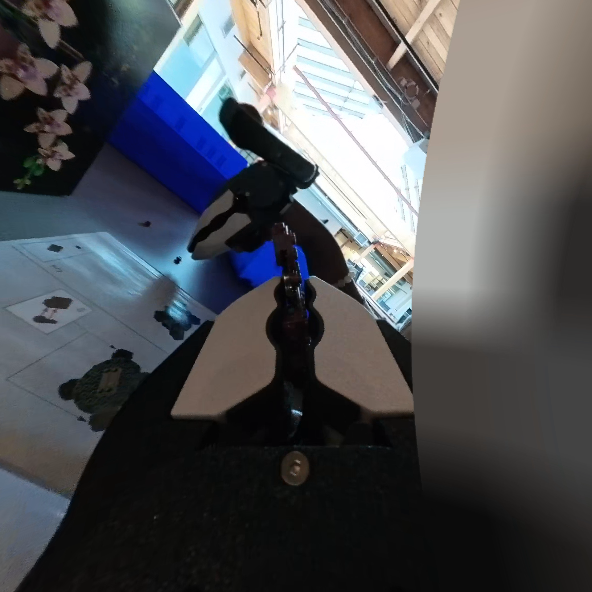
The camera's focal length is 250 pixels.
1. Is the surface at (172,271) at a shallower depth than the surface at (234,412)? (Y/N)
N
2. From where this photo was taken, how far away is the surface at (131,20)? (Unit: millimeters) Leave out the unit.
175
3. what depth is the surface at (61,190) at
(Unit: millimeters) Leave out the unit.
236
4. Need the closer of the surface at (328,94) and the surface at (111,430) to the camera.
surface at (111,430)
5. Range to the surface at (14,451)? (Unit: millimeters) Leave out the unit.
97
6. Kindly provide the distance between the surface at (14,451) and the surface at (131,20). (Unit: millimeters) Leave out the unit.
267
